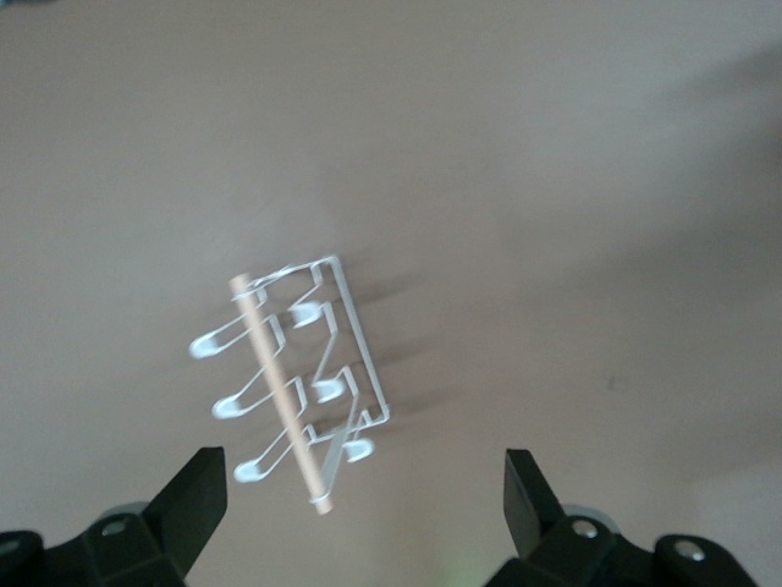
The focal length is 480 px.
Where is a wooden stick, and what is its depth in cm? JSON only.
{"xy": [259, 335], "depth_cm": 44.1}
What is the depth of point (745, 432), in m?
0.629
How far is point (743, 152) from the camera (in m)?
0.571
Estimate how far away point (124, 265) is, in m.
0.611
